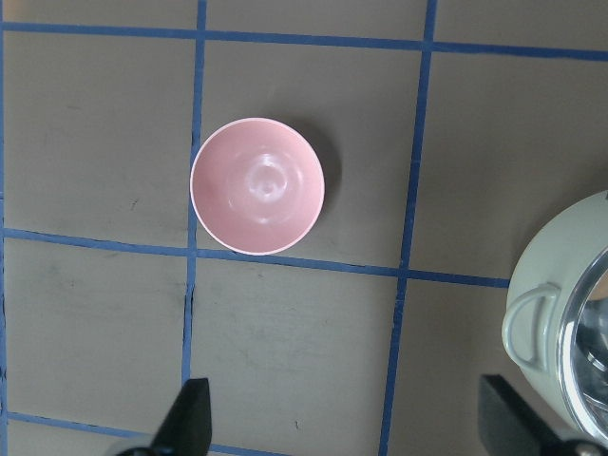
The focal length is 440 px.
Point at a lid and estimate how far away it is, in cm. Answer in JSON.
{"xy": [587, 328], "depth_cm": 42.8}
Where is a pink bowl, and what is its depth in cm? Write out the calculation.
Pixel: (256, 178)
Opposite edges: (256, 118), (256, 254)
Apparent size = 254 - 118 = 136 px
Actual size: about 13.3 cm
Distance from the camera = focal length * actual size / apparent size = 440 * 13.3 / 136 = 43.0 cm
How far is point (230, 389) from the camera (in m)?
0.519
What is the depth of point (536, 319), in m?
0.364
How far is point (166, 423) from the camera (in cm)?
11.7
